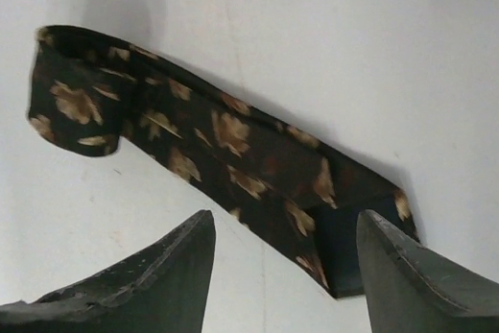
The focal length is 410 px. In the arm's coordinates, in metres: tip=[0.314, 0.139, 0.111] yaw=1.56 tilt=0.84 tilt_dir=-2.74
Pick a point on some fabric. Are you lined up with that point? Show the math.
Fabric: at (110, 93)
Where the gripper would land if lowered vertically: (354, 179)
Offset right in the picture: about -0.138 m
Offset up in the picture: about 0.051 m
Picture right, in the arm's axes = (cos(yaw), sin(yaw)) = (cos(1.56), sin(1.56)) = (0.011, 1.000)
Picture up, in the arm's axes = (-sin(yaw), cos(yaw)) = (-1.000, 0.011)
Move = offset right * picture right + offset up * picture up = -0.138 * (0.011, 1.000) + 0.051 * (-1.000, 0.011) = (-0.053, -0.137) m
New position = tip + move = (0.314, 0.139) + (-0.053, -0.137) = (0.261, 0.002) m
Distance to move = sqrt((-0.053)^2 + (-0.137)^2) = 0.147 m
Lined up (within 0.02 m)? 0.147 >= 0.02, so no
